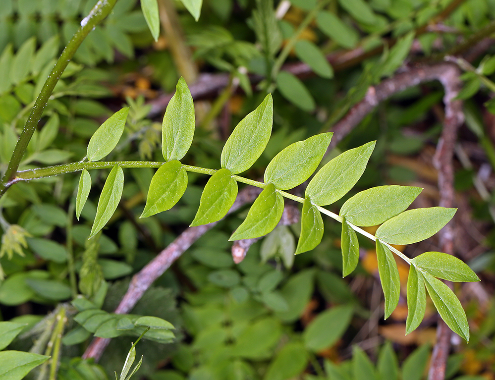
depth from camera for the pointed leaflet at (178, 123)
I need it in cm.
19.5 centimeters
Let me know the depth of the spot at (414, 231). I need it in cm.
19.6 centimeters
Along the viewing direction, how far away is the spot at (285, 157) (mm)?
196 millimeters
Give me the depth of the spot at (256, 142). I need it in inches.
7.7 inches
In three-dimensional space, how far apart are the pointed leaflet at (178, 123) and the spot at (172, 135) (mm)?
5 millimeters
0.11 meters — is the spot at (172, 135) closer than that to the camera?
no
